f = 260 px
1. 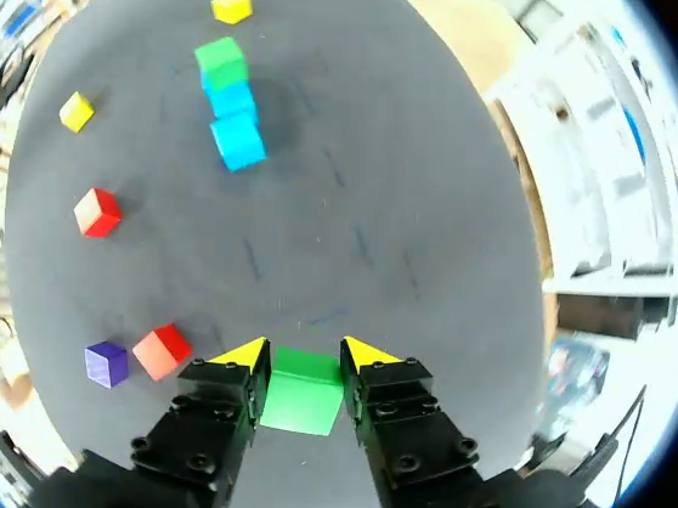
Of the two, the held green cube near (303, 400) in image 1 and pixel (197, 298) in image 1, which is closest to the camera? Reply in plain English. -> The held green cube near (303, 400) in image 1 is nearer the lens.
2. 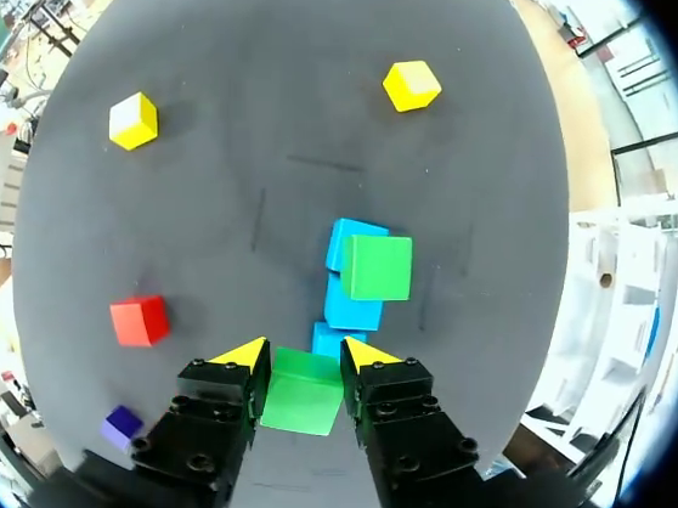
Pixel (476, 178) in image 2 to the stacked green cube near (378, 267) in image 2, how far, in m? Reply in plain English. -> The distance is about 0.138 meters.
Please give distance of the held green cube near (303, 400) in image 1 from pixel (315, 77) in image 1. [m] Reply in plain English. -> That's roughly 0.245 meters.
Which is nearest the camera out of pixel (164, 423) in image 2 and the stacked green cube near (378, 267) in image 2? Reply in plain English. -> Pixel (164, 423) in image 2, it seems.
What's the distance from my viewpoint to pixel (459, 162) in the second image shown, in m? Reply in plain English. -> Depth: 0.182 meters.
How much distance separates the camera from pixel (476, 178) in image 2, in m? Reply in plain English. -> Roughly 0.185 meters from the viewpoint.
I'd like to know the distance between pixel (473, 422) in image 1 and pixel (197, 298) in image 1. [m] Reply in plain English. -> About 0.303 meters.
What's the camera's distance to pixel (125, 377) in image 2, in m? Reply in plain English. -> Roughly 0.145 meters from the viewpoint.
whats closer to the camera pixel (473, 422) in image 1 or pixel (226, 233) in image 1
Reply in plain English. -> Pixel (226, 233) in image 1, by the look of it.
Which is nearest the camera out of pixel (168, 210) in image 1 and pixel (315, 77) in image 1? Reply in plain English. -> That would be pixel (168, 210) in image 1.
